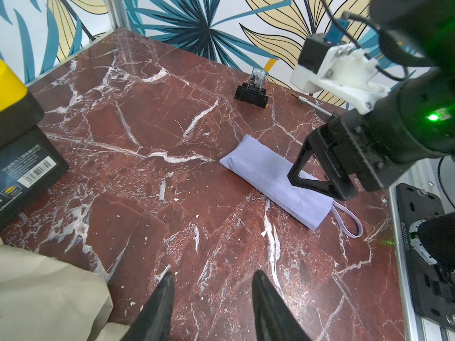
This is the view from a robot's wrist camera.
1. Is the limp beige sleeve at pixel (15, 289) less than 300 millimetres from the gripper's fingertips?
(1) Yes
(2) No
1
